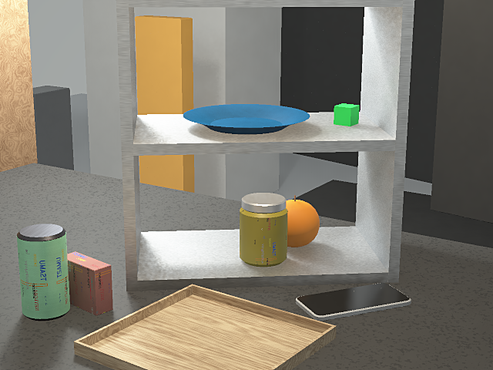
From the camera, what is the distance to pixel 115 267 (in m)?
1.358

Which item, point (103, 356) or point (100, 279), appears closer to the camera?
point (103, 356)

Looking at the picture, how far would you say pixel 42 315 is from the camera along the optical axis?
115.2cm

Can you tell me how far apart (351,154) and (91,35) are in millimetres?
1659

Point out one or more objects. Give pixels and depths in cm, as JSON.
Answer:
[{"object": "plate", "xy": [246, 118], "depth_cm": 137.4}, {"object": "phone", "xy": [352, 301], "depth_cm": 120.7}]

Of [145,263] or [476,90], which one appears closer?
[476,90]

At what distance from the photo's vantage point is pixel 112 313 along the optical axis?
3.886 feet

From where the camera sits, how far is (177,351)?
1.067 meters

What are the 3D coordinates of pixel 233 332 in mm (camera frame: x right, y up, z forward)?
(-18, -197, 1119)

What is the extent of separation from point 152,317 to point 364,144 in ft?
1.301

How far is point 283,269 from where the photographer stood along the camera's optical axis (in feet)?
4.284

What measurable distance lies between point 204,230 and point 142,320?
15.96 inches

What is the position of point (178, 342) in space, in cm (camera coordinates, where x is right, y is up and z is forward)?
(-8.9, -20.5, 109.0)

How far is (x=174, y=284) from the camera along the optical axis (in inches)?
49.85

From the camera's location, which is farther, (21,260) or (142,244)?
(142,244)

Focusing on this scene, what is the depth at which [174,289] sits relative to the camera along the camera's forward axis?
1268 millimetres

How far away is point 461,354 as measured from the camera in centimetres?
106.7

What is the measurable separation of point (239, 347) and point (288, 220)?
332mm
